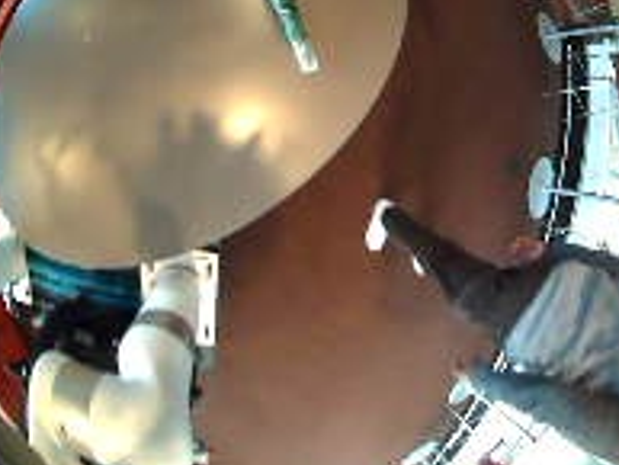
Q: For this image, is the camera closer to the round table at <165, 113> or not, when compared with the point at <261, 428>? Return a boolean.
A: true
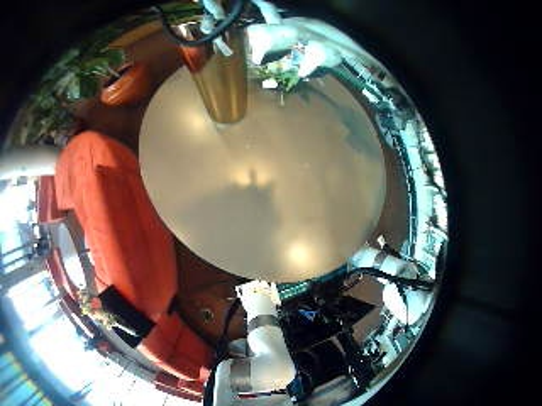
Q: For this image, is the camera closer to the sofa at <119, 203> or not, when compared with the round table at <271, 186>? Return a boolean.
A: false
